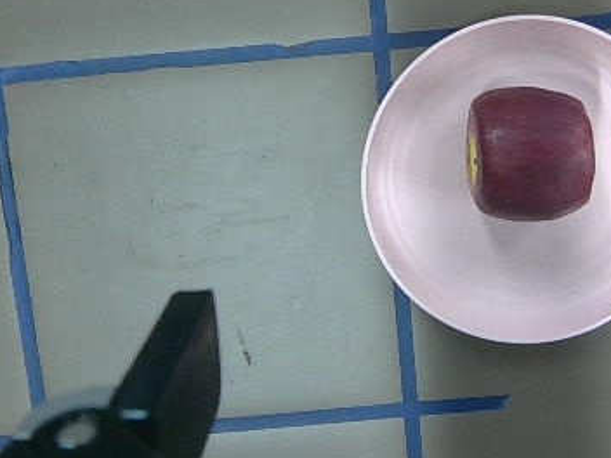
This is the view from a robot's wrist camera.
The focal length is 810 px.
The apple, left of the hand or right of it? Right, I think.
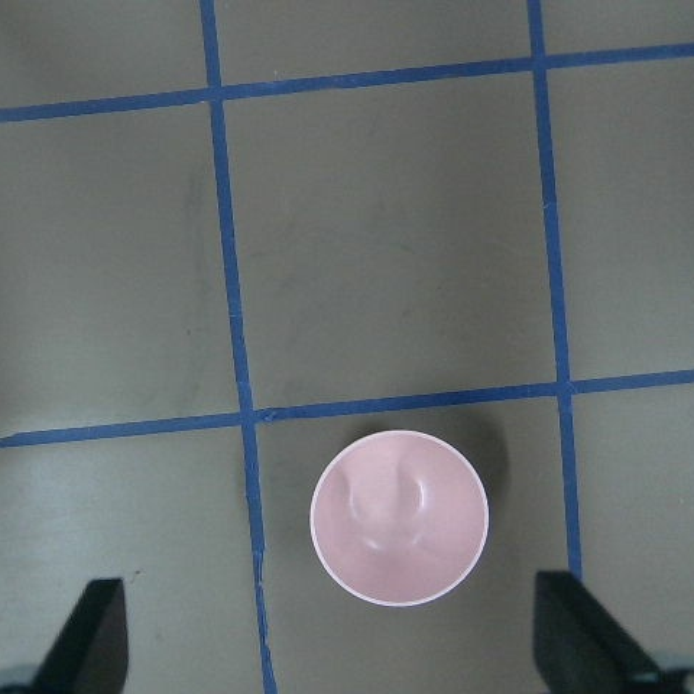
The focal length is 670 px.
The bowl located at 399,505, left of the hand or right of it? Right, I think.
